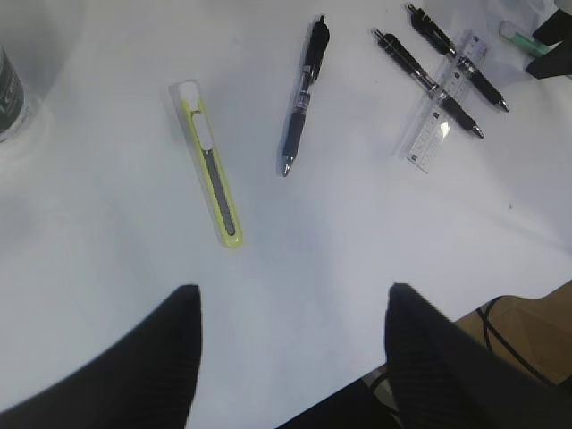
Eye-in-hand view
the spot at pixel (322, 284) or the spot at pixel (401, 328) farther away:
the spot at pixel (322, 284)
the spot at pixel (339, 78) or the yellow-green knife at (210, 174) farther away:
the spot at pixel (339, 78)
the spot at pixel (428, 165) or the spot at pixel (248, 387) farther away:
the spot at pixel (428, 165)
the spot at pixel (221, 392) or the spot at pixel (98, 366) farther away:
the spot at pixel (221, 392)
